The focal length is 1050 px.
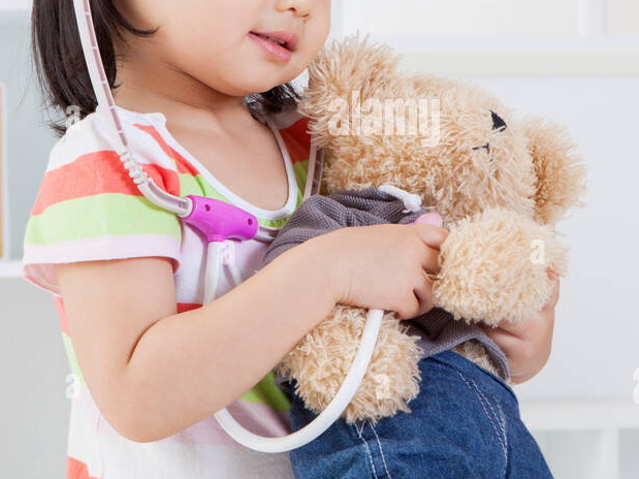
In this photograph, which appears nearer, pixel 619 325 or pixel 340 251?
pixel 340 251

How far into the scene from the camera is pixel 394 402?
2.11 feet

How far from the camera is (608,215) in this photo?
1773 millimetres

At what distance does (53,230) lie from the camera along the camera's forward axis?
2.26ft

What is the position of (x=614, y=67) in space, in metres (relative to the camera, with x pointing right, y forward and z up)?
(0.50, 1.74, 0.29)

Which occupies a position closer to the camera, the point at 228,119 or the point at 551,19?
the point at 228,119

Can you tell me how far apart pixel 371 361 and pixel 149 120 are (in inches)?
9.2

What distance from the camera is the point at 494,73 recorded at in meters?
1.73

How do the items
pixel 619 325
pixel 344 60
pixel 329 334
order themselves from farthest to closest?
pixel 619 325, pixel 344 60, pixel 329 334

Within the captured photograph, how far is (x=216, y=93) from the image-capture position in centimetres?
79

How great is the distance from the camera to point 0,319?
5.74 feet

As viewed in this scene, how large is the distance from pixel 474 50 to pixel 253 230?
1.13 meters

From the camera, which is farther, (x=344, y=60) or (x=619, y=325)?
(x=619, y=325)

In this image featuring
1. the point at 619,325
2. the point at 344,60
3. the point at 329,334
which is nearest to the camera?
the point at 329,334

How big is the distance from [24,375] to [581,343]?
3.04 ft

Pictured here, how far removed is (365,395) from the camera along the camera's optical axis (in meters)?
0.64

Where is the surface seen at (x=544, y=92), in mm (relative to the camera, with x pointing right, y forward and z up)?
(382, 1751, 250)

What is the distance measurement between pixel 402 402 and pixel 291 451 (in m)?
0.10

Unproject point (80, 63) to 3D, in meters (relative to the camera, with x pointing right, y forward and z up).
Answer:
(-0.18, 0.80, 0.13)

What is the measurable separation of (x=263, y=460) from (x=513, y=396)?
180 mm

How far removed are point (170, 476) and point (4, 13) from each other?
99 centimetres

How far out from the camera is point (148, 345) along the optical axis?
2.09ft

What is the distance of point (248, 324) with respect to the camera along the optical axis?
634mm
